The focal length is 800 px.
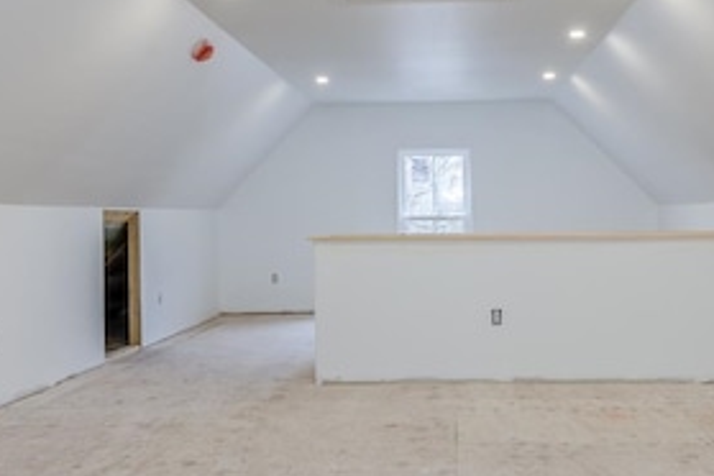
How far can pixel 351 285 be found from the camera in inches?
190

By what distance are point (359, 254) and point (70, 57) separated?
6.27 ft

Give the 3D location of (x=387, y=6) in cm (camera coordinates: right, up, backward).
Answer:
(18, 126, -439)

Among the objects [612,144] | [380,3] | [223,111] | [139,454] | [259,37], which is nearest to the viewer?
[139,454]

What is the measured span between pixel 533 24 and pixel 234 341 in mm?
3467

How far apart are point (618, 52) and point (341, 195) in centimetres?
366

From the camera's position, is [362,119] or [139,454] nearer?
[139,454]

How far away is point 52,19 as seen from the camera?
138 inches

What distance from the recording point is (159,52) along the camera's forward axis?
4.56 meters

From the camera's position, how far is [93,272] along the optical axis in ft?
18.2

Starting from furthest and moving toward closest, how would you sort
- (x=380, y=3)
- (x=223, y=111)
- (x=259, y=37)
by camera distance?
(x=223, y=111) > (x=259, y=37) > (x=380, y=3)

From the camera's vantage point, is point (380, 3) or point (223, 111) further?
point (223, 111)

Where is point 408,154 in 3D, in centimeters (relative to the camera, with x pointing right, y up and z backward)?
(55, 85, -824)

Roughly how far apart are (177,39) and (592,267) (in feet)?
8.94

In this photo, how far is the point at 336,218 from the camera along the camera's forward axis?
27.3ft

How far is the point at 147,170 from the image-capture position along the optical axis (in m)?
5.87

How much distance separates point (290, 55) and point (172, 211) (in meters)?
2.12

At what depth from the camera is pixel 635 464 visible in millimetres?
3060

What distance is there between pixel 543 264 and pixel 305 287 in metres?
3.97

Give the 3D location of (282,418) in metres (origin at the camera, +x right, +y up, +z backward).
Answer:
(-0.35, -0.89, -3.99)

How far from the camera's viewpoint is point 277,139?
319 inches

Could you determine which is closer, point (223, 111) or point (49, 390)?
point (49, 390)

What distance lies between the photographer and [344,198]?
8299 mm
